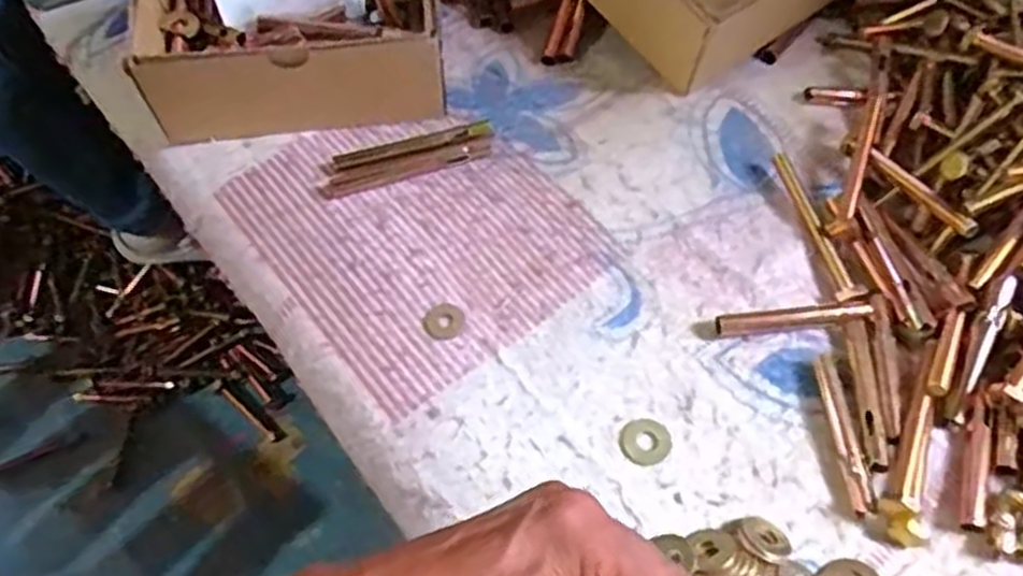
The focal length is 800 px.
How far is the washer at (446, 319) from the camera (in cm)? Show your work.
Opposite edges: (421, 321), (465, 321)
Real size ≈ 2.5 cm
Size in the image = 465 − 421 = 44 px
Distance = focal length × real size / size in the image = 800 × 2.5 / 44 = 45.5 cm
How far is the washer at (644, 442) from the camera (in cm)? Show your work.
Opposite edges: (618, 442), (672, 442)
Real size ≈ 2.7 cm
Size in the image = 672 − 618 = 54 px
Distance = focal length × real size / size in the image = 800 × 2.7 / 54 = 40.0 cm
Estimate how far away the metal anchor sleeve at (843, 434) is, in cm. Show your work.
Opposite edges: (819, 356), (869, 515)
Real size ≈ 8.5 cm
Size in the image = √((869 − 819)² + (515 − 356)²) = 167 px
Distance = focal length × real size / size in the image = 800 × 8.5 / 167 = 40.7 cm
